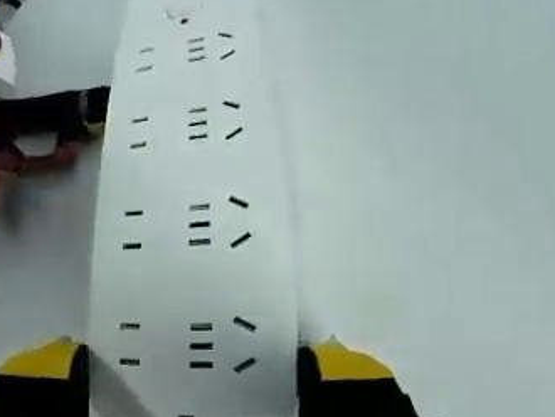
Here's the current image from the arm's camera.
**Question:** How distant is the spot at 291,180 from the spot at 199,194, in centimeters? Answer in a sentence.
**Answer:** Going straight from the spot at 199,194 to the spot at 291,180 covers 4.8 cm.

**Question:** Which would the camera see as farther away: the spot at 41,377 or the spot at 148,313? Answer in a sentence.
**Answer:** Of the spot at 41,377 and the spot at 148,313, the more remote from the camera is the spot at 148,313.

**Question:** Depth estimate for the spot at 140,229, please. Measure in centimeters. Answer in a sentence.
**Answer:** In camera coordinates, the spot at 140,229 has a depth of 11.6 cm.

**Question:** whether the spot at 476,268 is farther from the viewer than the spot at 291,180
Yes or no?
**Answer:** No

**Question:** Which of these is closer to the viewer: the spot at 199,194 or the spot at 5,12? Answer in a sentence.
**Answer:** Of the spot at 199,194 and the spot at 5,12, the camera is closer to the spot at 199,194.

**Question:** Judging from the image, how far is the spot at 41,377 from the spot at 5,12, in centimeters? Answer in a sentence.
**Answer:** From the spot at 41,377 to the spot at 5,12 it is 199.4 cm.

